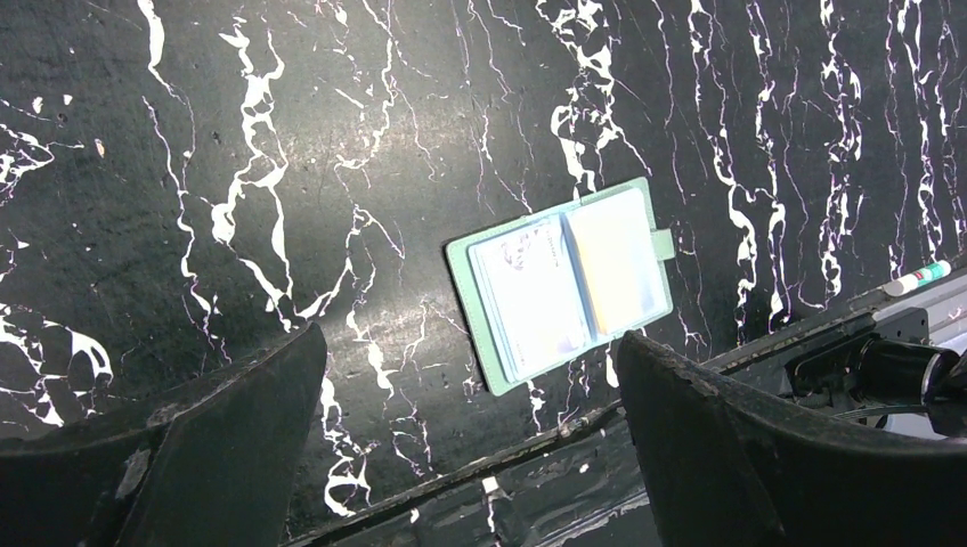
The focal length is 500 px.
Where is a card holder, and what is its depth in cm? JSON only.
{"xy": [559, 272], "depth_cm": 32.5}
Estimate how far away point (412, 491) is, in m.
0.310
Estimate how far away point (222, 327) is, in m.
0.261
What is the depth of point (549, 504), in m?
0.353
